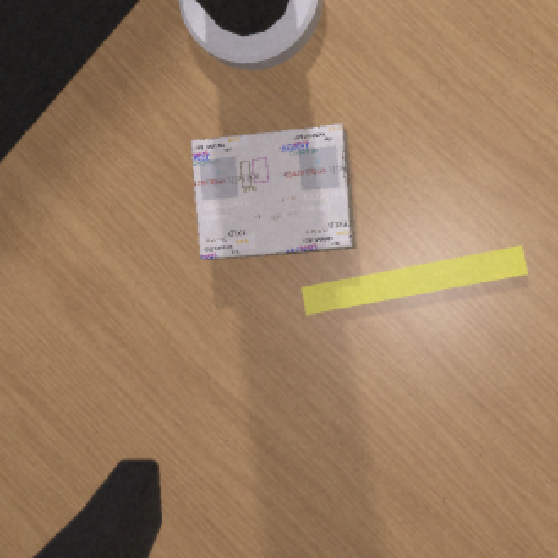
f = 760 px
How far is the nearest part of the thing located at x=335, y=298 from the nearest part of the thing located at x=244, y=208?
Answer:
1.8 cm.
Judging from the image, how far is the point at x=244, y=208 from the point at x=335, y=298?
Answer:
8.0 cm.
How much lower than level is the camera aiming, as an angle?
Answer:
78°.
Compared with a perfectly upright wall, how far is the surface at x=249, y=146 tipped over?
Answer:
90°.
